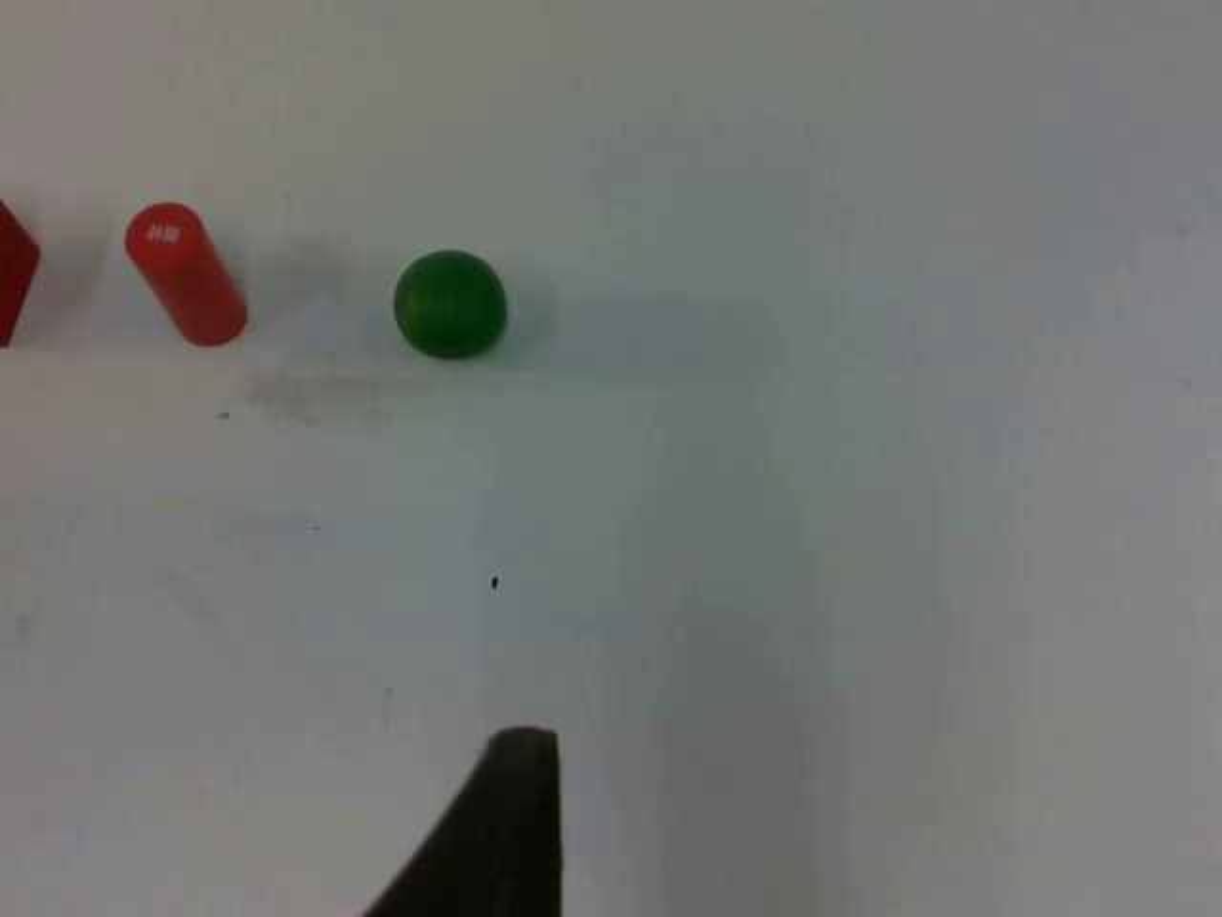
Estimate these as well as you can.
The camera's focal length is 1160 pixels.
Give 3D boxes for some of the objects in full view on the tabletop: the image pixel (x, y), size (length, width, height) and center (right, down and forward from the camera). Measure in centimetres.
1. red cylinder: [170, 247]; [2.7, 2.7, 6.1]; [-16.2, -6.7, 45.6] cm
2. green ball: [449, 304]; [4.0, 3.6, 3.9]; [-6.2, -5.5, 46.2] cm

